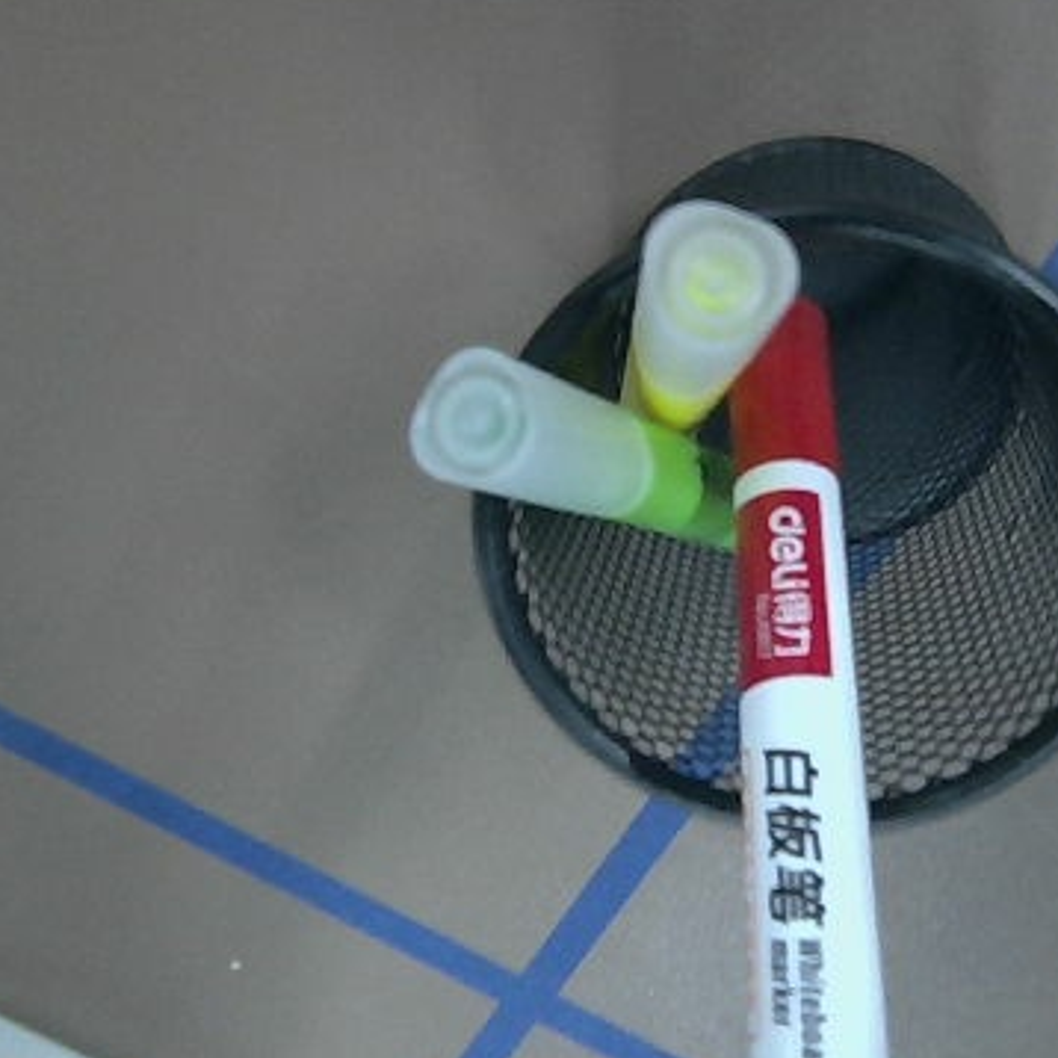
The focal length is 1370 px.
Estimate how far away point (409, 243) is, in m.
0.26
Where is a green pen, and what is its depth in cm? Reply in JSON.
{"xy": [557, 441], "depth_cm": 15.7}
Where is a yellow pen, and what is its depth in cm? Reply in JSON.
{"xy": [693, 317], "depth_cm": 15.5}
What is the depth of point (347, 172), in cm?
26.0
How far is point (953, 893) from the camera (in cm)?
30.8
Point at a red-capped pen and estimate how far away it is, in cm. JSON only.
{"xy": [790, 905], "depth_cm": 14.9}
